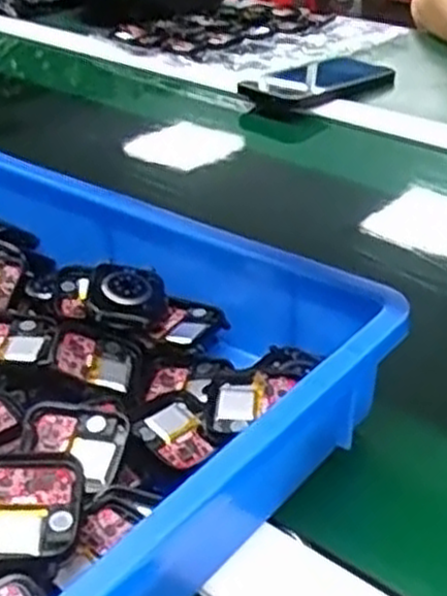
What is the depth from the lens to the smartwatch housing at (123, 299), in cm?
41.5
